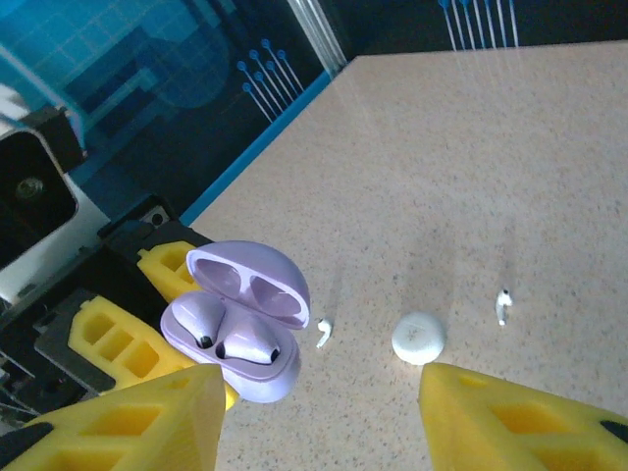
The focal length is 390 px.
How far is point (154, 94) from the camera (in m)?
0.72
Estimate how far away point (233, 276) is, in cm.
12.6
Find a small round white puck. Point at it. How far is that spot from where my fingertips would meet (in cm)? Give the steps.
Where the fingertips would meet: at (321, 382), depth: about 9.3 cm
Small round white puck: at (419, 338), depth: about 34.9 cm
Ahead = object depth - fingertip depth = 34.9 - 9.3 = 25.6 cm
Right of the fingertips: about 9.3 cm
Down from the fingertips: about 5.5 cm
Distance = sqrt(ahead^2 + right^2 + down^2) = sqrt(25.6^2 + 9.3^2 + 5.5^2) = 27.8 cm
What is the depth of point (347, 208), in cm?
54.6
